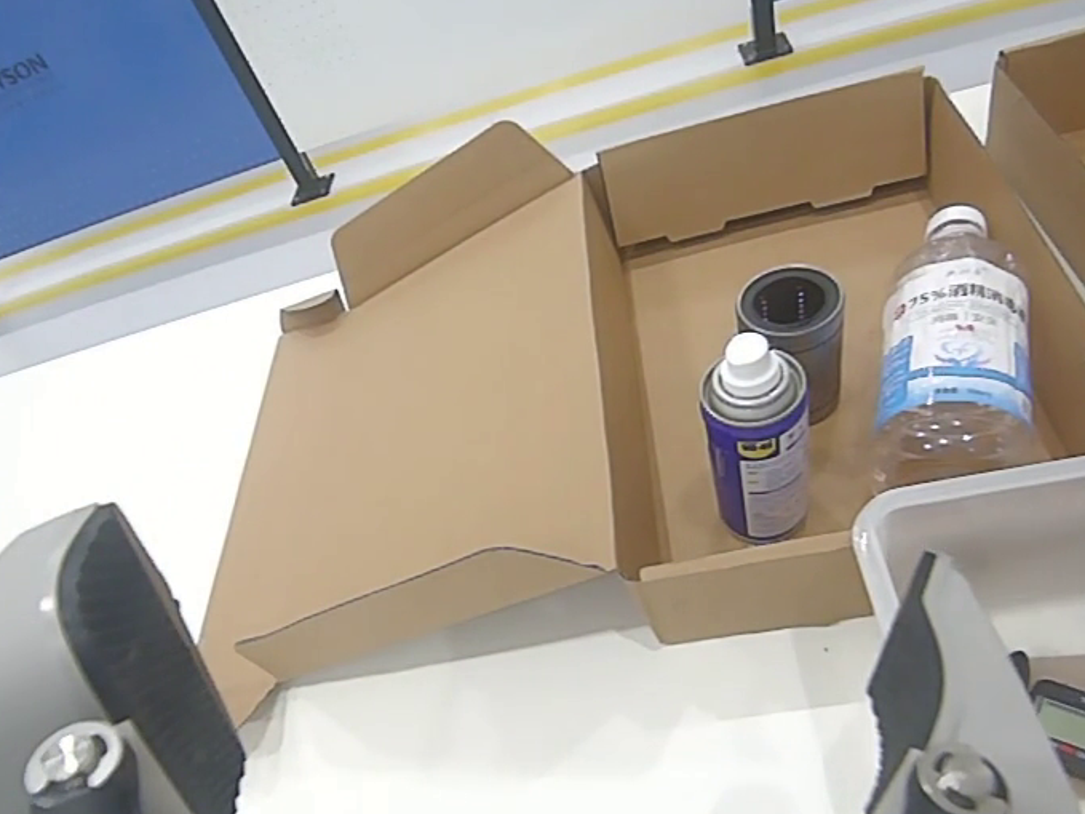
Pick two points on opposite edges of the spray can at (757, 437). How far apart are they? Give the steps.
True size ≈ 4.1 cm
Edges: (708, 437), (807, 437)
Size in pixels = 807 − 708 = 99 px
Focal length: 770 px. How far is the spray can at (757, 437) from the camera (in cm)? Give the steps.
Distance = focal length × true size ÷ size in pixels = 770 × 4.1 ÷ 99 = 31.9 cm
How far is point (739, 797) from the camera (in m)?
0.321
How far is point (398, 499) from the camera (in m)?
0.424
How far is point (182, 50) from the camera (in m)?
2.246
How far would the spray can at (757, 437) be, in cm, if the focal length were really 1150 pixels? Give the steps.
Distance = focal length × true size ÷ size in pixels = 1150 × 4.1 ÷ 99 = 47.6 cm
